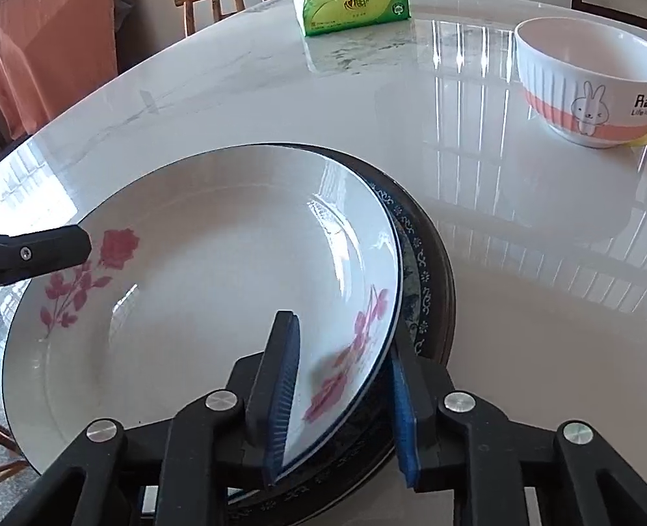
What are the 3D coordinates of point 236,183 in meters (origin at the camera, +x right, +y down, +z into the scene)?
(-0.042, -0.038, 0.188)

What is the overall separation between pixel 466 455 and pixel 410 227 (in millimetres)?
106

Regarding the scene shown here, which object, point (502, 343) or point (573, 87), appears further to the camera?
point (573, 87)

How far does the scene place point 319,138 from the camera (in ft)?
0.871

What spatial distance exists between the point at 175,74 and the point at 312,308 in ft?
1.355

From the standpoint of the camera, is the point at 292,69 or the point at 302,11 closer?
the point at 292,69

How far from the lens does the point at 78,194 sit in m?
0.289

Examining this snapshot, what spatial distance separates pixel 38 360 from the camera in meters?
0.141

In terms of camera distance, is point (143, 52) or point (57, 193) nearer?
point (57, 193)

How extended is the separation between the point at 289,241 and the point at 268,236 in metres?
0.012

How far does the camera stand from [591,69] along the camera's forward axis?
22.2 centimetres

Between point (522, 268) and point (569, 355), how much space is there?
0.048 meters

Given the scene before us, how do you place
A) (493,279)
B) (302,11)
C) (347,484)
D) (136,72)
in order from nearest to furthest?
1. (347,484)
2. (493,279)
3. (302,11)
4. (136,72)

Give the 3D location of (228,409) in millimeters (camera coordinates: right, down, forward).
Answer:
(-19, 30, 76)

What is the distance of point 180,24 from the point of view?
5.560 feet

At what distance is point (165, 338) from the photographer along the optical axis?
0.532 feet

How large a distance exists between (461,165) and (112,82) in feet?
1.701

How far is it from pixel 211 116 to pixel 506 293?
278mm

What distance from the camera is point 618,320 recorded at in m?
0.138

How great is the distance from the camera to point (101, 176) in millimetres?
298

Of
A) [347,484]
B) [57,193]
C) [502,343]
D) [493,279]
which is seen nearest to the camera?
[347,484]

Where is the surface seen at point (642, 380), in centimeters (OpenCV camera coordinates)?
(12.6, 5.1, 11.8)

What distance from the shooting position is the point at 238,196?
18.7 centimetres
